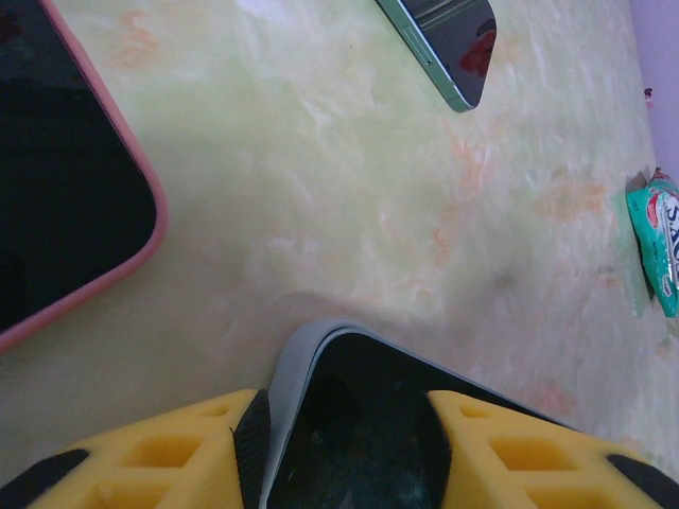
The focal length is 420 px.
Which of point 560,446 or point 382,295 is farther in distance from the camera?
point 382,295

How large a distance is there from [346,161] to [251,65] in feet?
0.133

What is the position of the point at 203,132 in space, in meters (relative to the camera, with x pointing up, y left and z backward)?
(0.030, 0.033, -0.102)

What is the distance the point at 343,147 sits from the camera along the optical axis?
0.444 ft

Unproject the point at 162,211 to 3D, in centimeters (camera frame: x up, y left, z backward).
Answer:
(0.8, 3.5, -8.3)

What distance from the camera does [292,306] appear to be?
0.375 ft

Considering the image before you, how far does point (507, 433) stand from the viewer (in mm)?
70

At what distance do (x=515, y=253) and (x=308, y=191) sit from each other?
13.8cm

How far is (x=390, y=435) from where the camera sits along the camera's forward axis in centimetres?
11.1

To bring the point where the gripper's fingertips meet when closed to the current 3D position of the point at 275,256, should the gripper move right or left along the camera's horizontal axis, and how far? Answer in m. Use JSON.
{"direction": "left", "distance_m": 0.018}

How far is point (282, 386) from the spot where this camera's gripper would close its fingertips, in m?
0.016

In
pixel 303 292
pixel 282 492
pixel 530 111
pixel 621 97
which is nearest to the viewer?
pixel 282 492

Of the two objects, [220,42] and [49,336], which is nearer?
[49,336]

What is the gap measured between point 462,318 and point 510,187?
89mm

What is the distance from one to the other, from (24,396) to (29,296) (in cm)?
2.0

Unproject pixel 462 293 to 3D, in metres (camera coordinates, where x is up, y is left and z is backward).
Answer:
(-0.016, -0.052, -0.176)

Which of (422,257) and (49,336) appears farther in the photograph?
(422,257)

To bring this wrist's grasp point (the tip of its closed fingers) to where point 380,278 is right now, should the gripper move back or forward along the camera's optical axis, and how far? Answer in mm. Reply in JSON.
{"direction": "forward", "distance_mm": 46}

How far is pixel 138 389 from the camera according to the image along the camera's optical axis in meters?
0.085

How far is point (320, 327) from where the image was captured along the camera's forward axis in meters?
0.107

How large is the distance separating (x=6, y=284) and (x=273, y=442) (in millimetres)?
59

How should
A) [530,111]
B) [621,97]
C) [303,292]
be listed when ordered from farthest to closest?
[621,97] > [530,111] > [303,292]

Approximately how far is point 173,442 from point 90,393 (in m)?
0.022

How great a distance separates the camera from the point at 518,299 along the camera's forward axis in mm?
212

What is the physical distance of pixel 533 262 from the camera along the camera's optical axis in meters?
0.231

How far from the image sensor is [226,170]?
105 mm

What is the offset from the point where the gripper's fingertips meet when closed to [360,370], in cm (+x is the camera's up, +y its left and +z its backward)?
(0.0, -0.4, -1.2)
